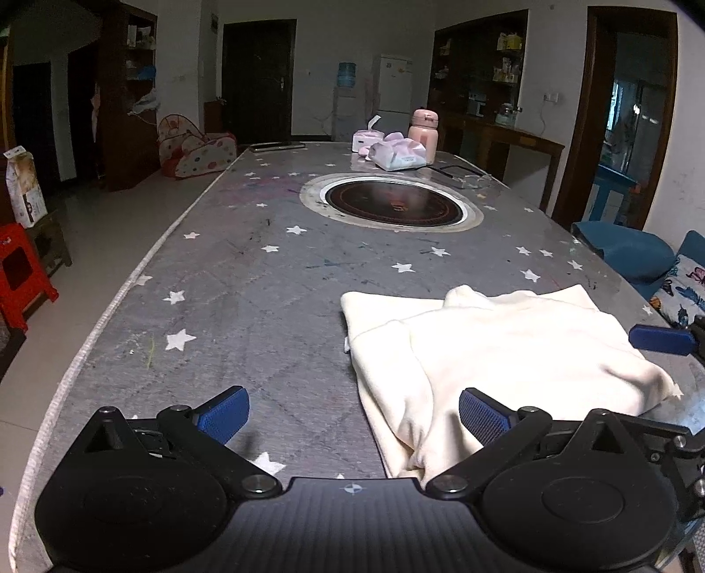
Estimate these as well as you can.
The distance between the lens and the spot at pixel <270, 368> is 8.8 inches.
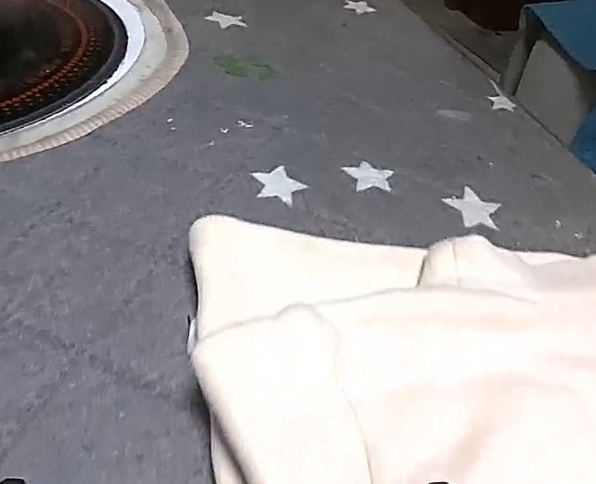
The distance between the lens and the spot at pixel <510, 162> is 14.1 inches.
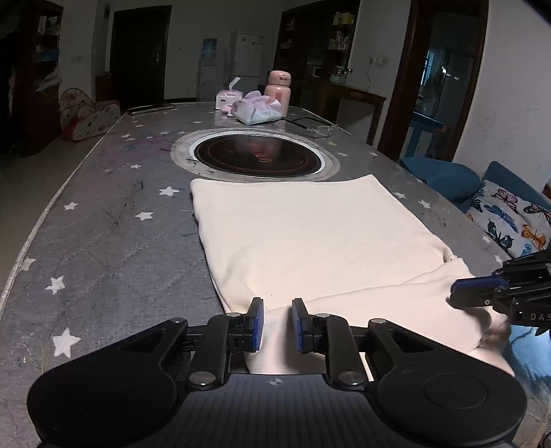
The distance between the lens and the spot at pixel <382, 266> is 9.3 inches.
